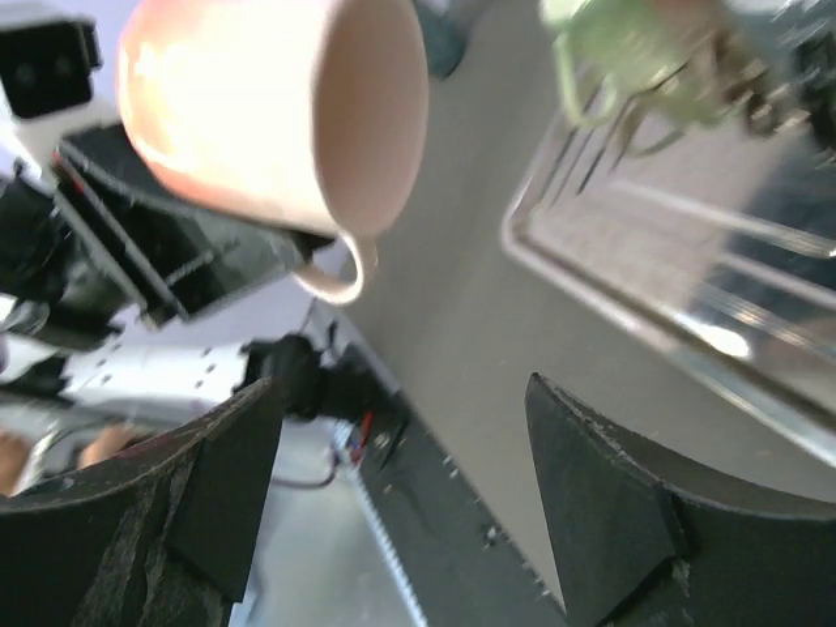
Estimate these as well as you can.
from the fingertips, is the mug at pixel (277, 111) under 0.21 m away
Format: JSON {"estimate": true}
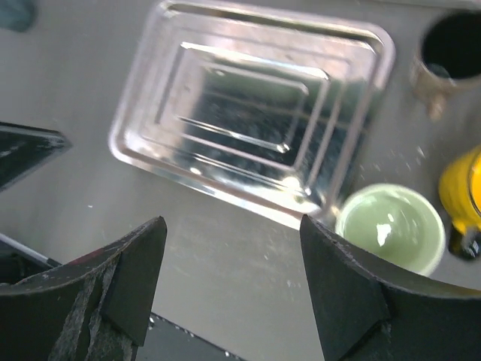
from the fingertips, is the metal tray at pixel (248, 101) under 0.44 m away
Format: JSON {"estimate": true}
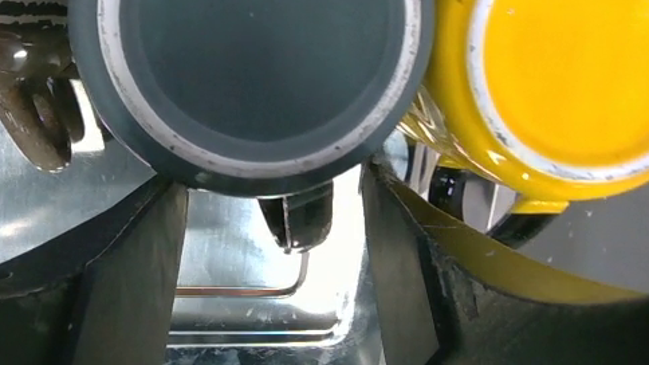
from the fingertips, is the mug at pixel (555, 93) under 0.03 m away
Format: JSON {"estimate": false}
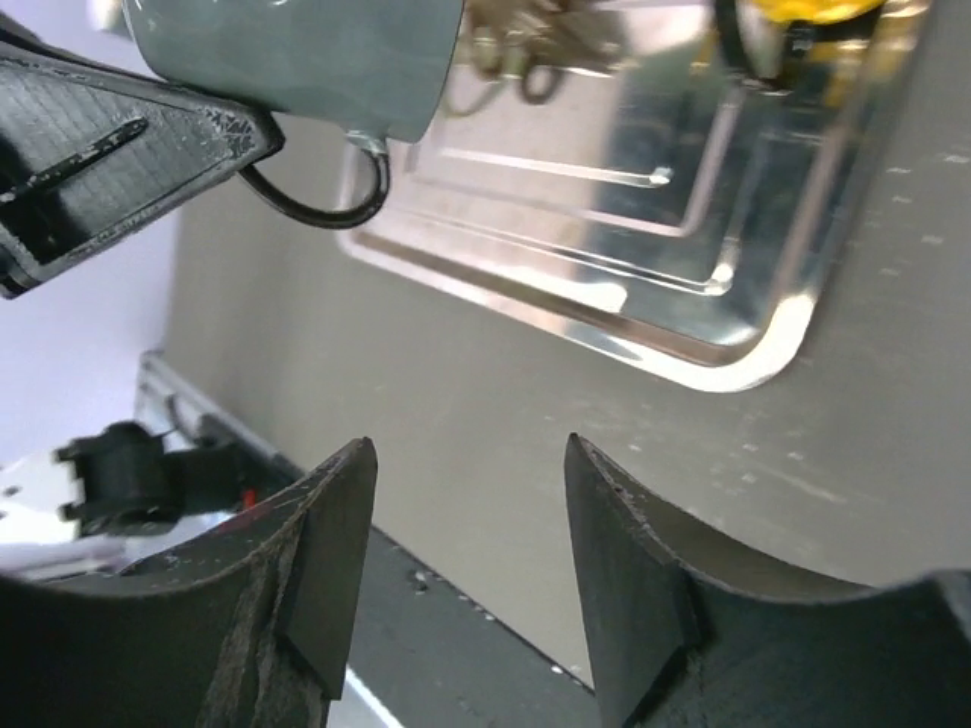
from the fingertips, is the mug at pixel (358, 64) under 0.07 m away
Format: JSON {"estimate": false}
